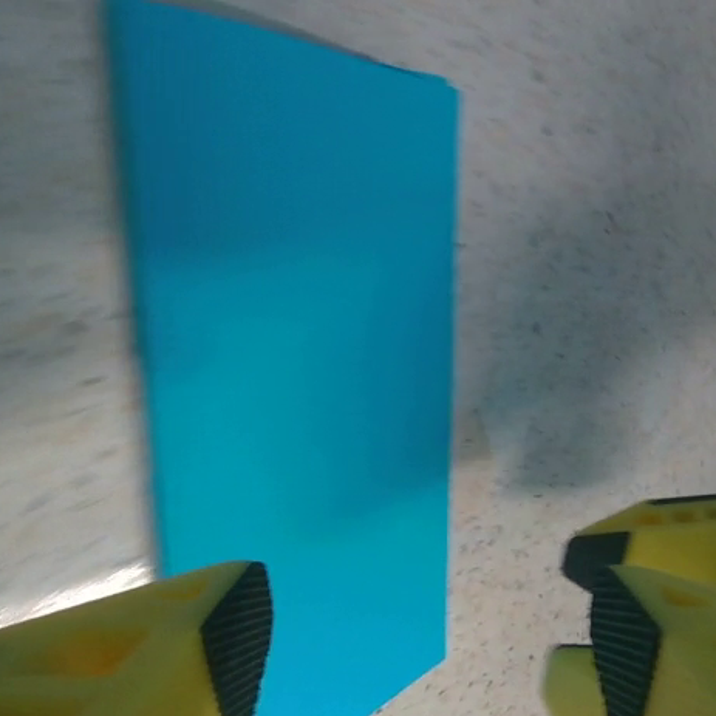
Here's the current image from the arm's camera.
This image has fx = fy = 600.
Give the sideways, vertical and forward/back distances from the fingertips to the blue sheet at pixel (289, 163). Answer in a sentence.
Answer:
Your fingertips get to the blue sheet at pixel (289, 163) if you move the hand 35 mm to the left, 51 mm up and 84 mm forward.
